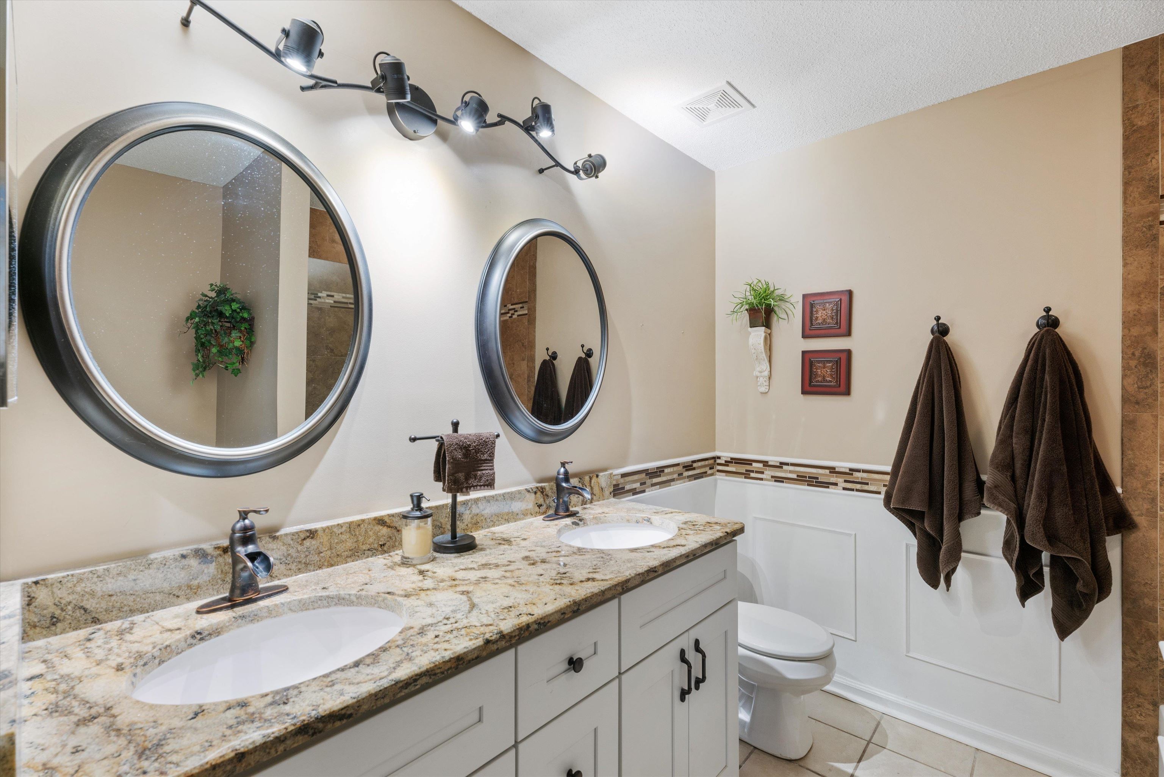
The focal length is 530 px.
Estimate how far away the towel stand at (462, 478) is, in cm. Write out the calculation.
Edge pixels: (464, 434), (464, 552)
Real size ≈ 30.5 cm
Apparent size = 552 - 434 = 118 px
Distance from the camera = focal length * real size / apparent size = 530 * 30.5 / 118 = 137.0 cm
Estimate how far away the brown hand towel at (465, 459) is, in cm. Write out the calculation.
Edge pixels: (433, 462), (493, 462)
Real size ≈ 15.7 cm
Apparent size = 493 - 433 = 60 px
Distance from the camera = focal length * real size / apparent size = 530 * 15.7 / 60 = 138.7 cm
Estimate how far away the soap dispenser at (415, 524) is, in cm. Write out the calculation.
Edge pixels: (417, 492), (416, 564)
Real size ≈ 17.5 cm
Apparent size = sqrt((417 - 416)^2 + (564 - 492)^2) = 72 px
Distance from the camera = focal length * real size / apparent size = 530 * 17.5 / 72 = 128.8 cm
